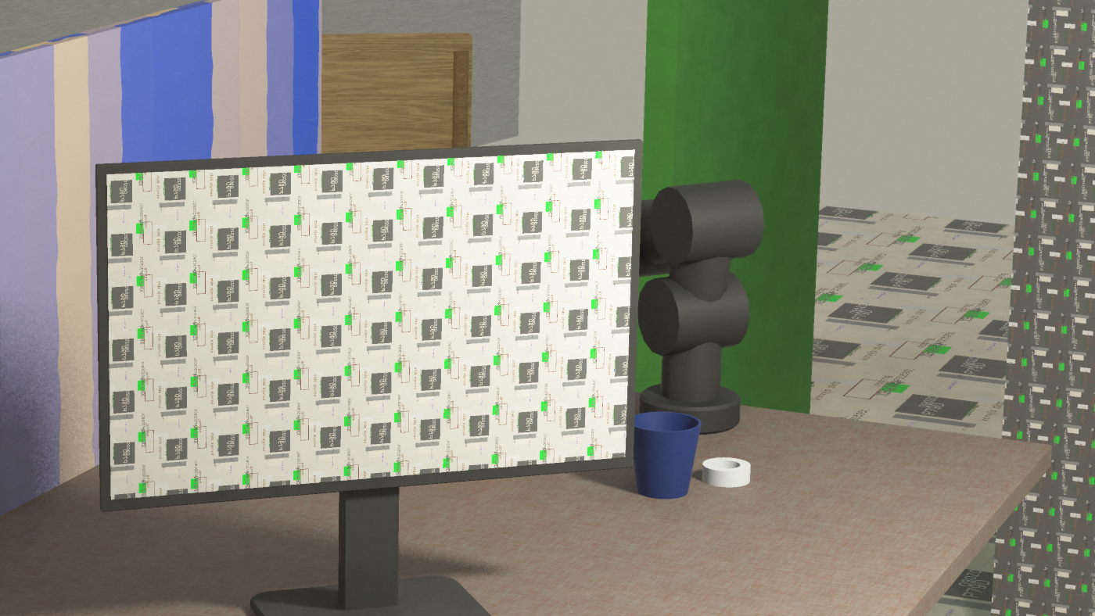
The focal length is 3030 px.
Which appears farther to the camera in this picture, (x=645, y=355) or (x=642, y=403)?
(x=645, y=355)

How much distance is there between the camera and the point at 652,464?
3.426 metres

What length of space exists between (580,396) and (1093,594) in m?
1.852

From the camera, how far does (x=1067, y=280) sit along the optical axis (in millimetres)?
4581

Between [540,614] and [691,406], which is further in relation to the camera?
[691,406]

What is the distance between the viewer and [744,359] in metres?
5.097

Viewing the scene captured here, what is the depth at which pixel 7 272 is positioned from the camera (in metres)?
3.283

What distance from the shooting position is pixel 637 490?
11.353 feet

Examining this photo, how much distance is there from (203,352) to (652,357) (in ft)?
6.190

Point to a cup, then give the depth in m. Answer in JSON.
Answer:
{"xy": [664, 453], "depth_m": 3.417}

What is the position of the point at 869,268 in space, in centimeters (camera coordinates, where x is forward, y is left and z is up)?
(744.6, -79.1, 9.7)

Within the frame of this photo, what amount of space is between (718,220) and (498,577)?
25.66 inches

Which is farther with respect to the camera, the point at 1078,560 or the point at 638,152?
the point at 1078,560

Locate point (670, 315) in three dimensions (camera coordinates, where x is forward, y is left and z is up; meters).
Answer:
(3.666, -0.149, -0.009)

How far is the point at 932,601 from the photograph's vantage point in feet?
10.446

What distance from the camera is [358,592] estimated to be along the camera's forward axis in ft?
9.924

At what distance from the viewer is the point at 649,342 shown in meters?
3.714

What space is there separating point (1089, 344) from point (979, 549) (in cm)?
128.4
